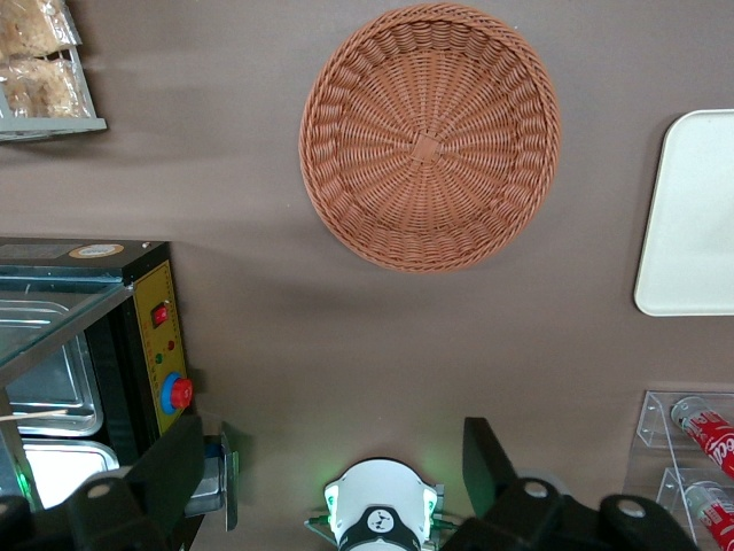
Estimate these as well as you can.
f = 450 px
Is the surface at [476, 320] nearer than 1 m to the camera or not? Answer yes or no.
Yes
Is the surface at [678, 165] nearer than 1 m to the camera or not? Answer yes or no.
Yes
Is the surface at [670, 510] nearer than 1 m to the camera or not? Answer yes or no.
Yes
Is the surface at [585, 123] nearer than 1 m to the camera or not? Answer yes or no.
Yes
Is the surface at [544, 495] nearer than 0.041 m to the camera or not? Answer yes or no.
No
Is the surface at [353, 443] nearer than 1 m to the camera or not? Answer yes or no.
Yes
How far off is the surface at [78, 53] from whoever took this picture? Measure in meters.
About 0.537 m
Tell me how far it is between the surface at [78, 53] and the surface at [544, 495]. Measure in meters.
About 0.671 m
